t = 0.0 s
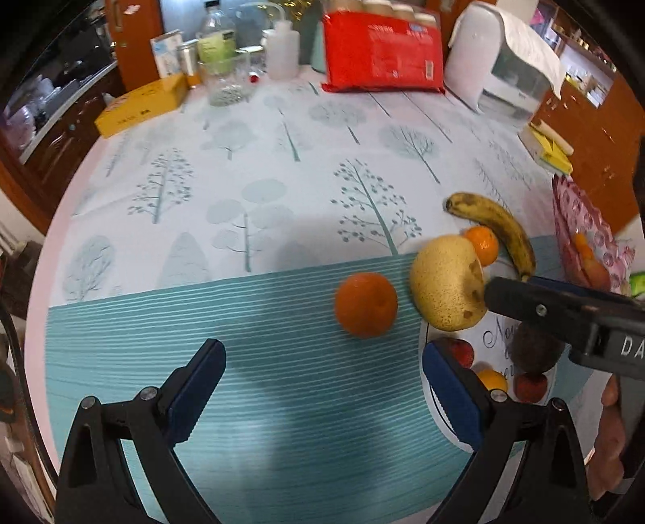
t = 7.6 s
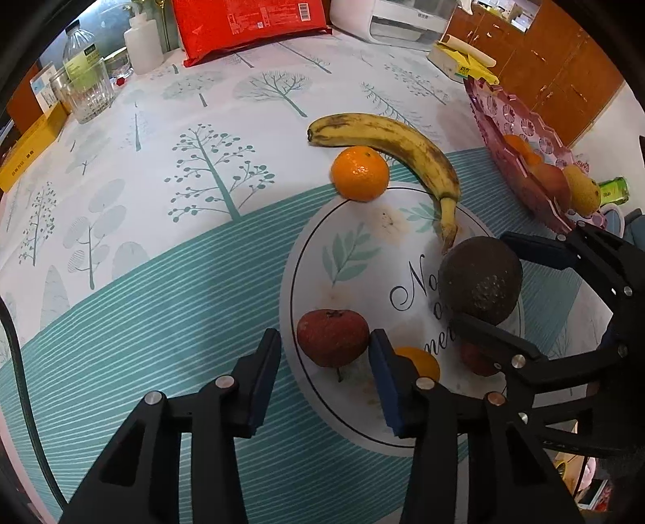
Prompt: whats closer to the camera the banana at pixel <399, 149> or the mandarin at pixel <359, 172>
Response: The mandarin

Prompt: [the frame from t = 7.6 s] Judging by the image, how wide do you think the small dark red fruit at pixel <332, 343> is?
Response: 1.3 inches

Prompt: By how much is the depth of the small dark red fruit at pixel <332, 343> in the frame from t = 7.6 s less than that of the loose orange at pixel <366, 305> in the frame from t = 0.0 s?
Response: 1.8 inches

